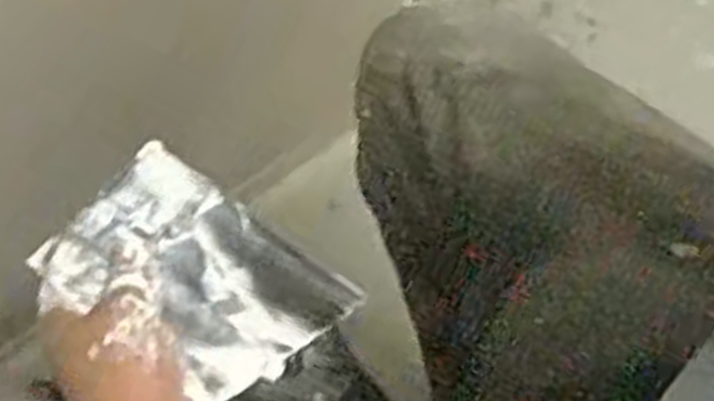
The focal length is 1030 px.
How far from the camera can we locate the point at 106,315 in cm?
43.6

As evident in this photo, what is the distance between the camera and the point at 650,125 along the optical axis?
0.572 metres

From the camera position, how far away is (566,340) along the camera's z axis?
0.524m

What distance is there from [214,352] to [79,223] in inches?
3.99

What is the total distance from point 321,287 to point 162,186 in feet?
0.328

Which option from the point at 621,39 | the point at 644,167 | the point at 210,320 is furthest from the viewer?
the point at 621,39

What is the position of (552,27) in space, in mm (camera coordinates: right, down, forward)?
(212, -187, 1130)

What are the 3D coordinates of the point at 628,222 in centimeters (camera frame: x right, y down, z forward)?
(14.0, 1.1, 53.5)

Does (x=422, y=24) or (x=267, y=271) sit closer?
(x=267, y=271)

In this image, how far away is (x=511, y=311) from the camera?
53.3 cm

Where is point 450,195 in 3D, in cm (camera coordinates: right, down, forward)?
(5.1, -0.3, 56.7)

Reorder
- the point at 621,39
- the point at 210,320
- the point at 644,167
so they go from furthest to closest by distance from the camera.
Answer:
1. the point at 621,39
2. the point at 644,167
3. the point at 210,320

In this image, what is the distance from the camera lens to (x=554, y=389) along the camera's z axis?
0.515 meters

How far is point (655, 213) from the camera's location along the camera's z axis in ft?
1.761

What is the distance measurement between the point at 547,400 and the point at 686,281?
0.091 meters

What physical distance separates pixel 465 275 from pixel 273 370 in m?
0.132

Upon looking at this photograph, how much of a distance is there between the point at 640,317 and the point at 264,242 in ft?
0.629

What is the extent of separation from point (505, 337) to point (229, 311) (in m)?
0.145

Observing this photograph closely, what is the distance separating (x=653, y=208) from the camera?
0.538 meters

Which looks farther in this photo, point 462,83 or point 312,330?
point 462,83

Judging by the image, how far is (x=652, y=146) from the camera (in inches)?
22.10

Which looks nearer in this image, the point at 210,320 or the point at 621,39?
the point at 210,320

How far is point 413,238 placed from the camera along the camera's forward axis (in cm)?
57.3
